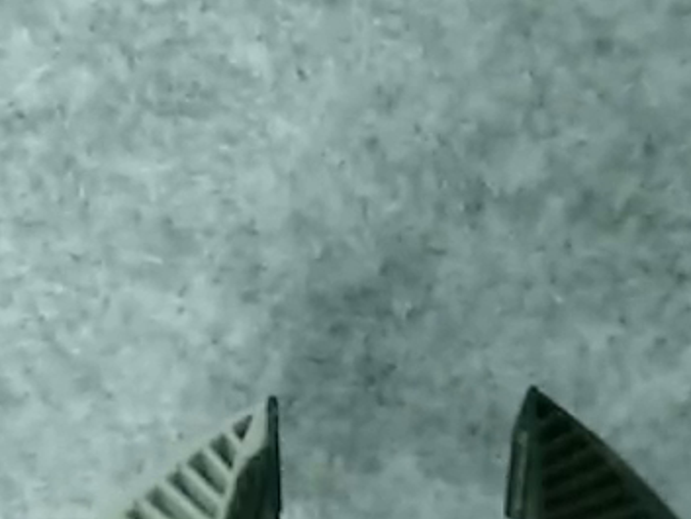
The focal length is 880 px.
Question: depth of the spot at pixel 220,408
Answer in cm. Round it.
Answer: Approximately 13 cm.

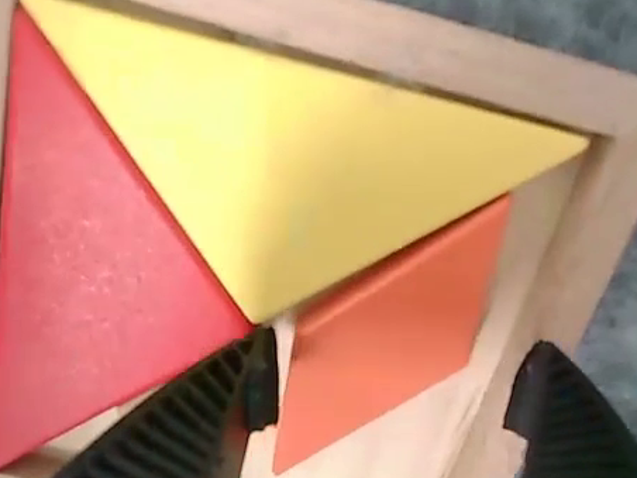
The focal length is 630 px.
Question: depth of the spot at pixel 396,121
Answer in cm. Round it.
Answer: Approximately 11 cm.

